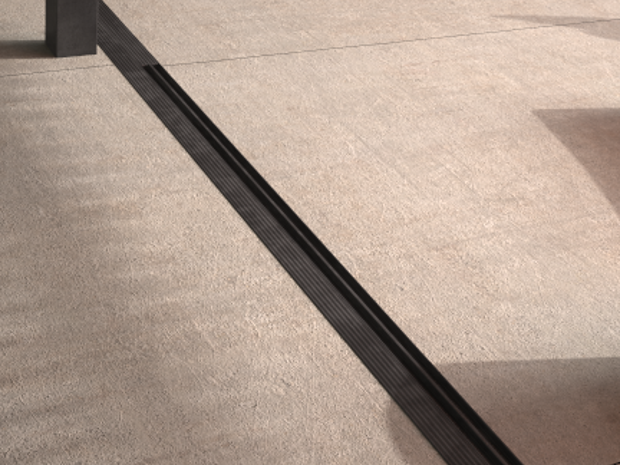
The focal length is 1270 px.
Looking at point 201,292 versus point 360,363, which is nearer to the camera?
point 360,363

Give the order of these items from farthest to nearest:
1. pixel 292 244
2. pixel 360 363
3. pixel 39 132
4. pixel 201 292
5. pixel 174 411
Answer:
pixel 39 132 > pixel 292 244 > pixel 201 292 > pixel 360 363 > pixel 174 411

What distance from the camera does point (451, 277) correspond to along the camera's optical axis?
2941mm

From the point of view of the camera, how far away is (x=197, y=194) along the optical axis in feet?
10.3

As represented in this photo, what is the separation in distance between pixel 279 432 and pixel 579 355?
0.70m

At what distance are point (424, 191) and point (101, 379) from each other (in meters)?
1.11

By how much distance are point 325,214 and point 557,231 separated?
58cm

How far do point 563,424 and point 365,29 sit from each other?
82.4 inches

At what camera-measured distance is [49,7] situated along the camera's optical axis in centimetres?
379

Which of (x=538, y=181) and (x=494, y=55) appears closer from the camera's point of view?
(x=538, y=181)

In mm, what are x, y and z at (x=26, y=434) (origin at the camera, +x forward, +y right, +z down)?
(2354, -492, 346)

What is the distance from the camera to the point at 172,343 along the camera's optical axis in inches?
103

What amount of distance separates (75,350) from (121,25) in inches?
68.5

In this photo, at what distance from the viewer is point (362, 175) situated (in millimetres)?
3346

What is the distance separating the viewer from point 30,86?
11.9 feet

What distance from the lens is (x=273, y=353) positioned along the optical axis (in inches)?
103

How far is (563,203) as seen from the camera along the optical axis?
3.30m

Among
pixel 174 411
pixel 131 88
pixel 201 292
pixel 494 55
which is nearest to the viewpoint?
pixel 174 411

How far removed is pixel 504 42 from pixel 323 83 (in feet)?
2.60

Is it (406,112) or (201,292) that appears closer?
(201,292)

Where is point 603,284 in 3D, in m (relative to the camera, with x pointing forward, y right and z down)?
(2.96, 0.69, 0.12)

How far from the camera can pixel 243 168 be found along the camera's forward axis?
10.7 feet

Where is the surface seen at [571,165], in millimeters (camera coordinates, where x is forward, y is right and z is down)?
(3494, 728, -182)
